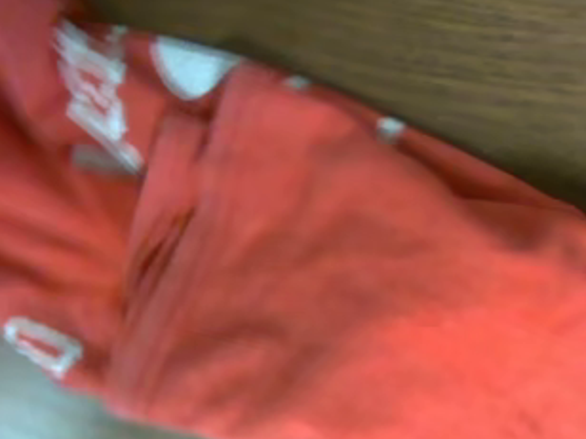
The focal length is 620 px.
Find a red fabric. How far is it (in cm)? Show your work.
Position in the image: (309, 291)
Opposite edges: (134, 417), (264, 66)
Size in the image = √((264 - 134)² + (417 - 66)²) = 374 px
Real size ≈ 15.4 cm
Distance = focal length × real size / size in the image = 620 × 15.4 / 374 = 25.5 cm
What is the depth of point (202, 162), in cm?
24.8
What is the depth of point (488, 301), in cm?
22.8
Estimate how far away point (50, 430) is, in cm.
32.9
